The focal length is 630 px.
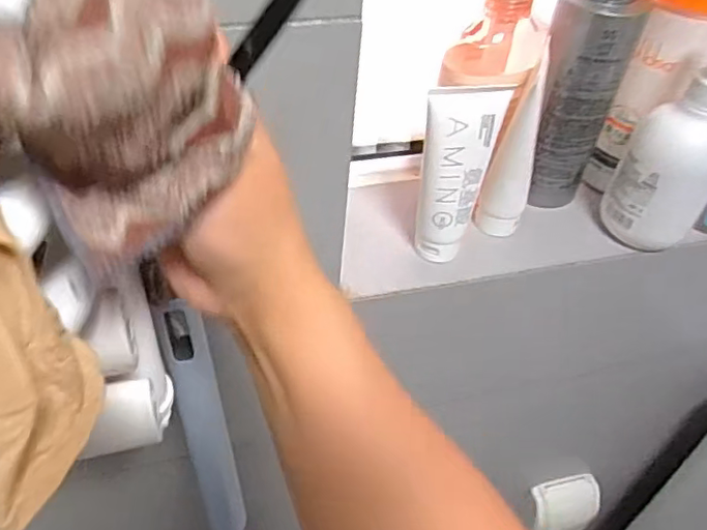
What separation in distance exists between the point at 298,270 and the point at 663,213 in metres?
0.370

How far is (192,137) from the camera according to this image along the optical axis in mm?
194

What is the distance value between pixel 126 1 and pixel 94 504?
0.701 m

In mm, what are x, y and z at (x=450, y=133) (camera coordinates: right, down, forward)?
(66, -90, 422)

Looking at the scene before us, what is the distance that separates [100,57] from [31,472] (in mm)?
114

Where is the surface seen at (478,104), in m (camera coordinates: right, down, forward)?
(0.083, -0.108, 0.415)

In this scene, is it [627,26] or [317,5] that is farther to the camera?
[627,26]

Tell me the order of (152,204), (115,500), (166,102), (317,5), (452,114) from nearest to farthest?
(166,102) < (152,204) < (317,5) < (452,114) < (115,500)

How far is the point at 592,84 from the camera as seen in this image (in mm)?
471

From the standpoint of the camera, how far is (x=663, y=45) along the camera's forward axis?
475 millimetres

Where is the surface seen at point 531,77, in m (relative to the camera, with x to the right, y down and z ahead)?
(0.131, -0.139, 0.459)

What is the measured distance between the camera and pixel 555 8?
18.40 inches

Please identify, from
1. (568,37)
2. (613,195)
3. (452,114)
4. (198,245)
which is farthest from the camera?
(613,195)

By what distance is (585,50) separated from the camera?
46.1 cm

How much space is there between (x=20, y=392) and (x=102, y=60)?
0.273ft

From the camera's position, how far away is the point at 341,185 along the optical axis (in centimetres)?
38.9

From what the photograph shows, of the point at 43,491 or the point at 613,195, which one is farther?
the point at 613,195

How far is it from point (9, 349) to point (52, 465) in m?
0.044

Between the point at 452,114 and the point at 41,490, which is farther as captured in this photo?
the point at 452,114

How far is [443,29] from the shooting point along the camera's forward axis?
20.26 inches

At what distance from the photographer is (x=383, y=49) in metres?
0.534

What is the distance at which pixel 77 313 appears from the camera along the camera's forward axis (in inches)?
8.70

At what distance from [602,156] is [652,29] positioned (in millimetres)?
112
